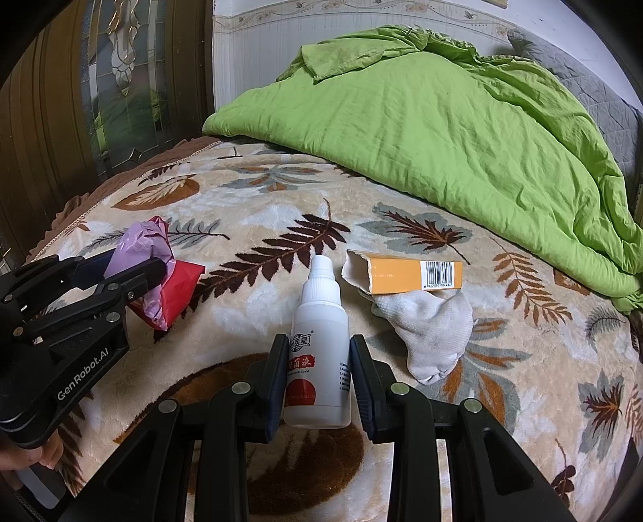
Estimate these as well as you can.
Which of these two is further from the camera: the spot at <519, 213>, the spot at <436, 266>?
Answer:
spot at <519, 213>
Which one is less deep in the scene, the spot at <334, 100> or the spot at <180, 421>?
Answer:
spot at <180, 421>
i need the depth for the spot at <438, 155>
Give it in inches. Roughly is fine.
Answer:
14
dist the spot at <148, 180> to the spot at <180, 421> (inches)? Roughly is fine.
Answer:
20
